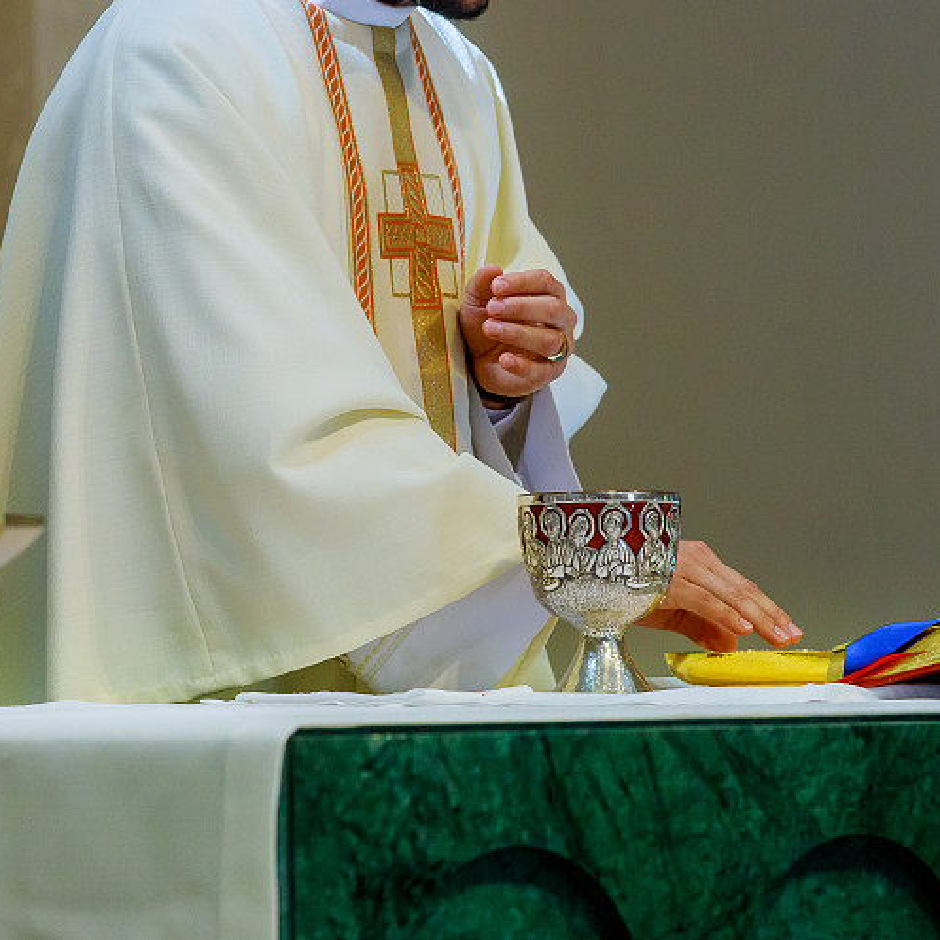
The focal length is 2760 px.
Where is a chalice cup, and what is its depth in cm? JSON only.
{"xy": [600, 572], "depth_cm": 231.4}
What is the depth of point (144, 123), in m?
2.799
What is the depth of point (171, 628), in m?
2.645
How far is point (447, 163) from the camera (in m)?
3.243
